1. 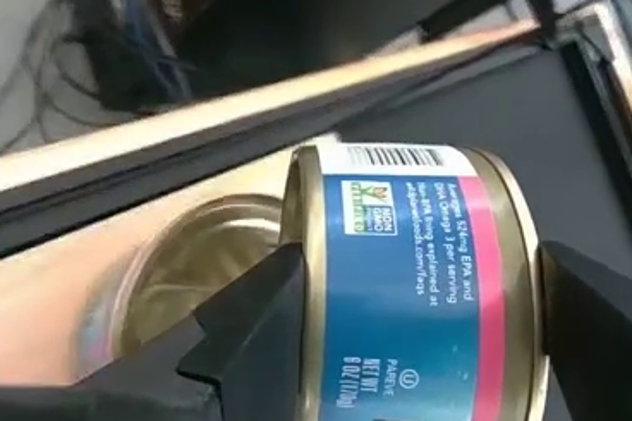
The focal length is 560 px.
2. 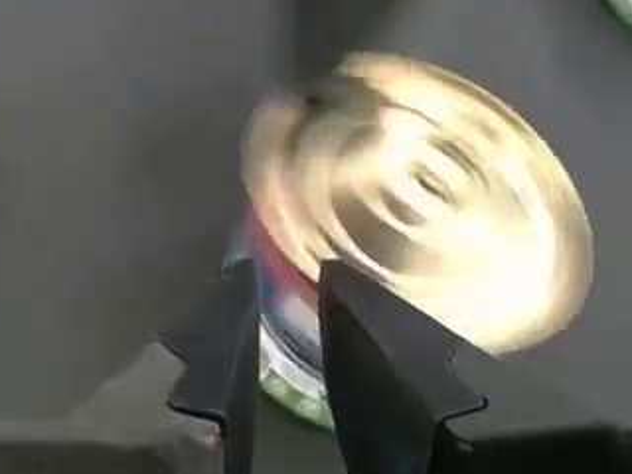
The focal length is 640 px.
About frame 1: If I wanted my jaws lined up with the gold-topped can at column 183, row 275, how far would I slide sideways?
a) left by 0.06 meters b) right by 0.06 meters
a
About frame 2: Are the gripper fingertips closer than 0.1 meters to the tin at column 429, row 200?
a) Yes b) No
a
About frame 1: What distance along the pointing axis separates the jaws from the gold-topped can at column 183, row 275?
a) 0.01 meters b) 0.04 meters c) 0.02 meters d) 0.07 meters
b
